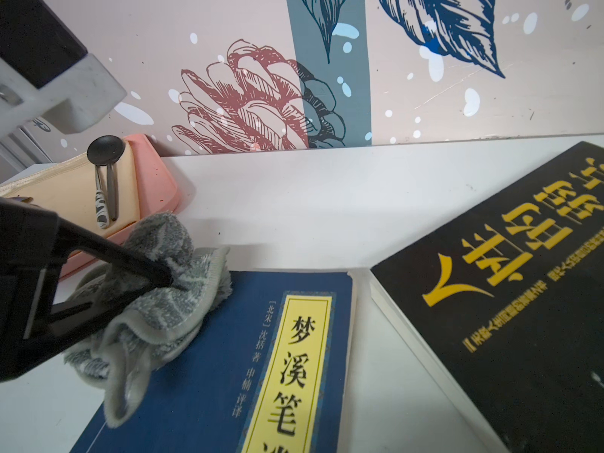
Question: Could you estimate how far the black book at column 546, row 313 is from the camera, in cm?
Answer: Approx. 11.8 cm.

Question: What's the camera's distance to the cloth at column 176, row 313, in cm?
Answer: Approx. 13.9 cm.

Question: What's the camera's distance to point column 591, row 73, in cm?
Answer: Approx. 23.2 cm.

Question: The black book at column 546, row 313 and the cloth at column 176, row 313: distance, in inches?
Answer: Approx. 7.4 in.

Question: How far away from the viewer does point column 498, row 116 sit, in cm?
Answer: Approx. 27.2 cm.

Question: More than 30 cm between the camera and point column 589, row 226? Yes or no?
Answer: No.

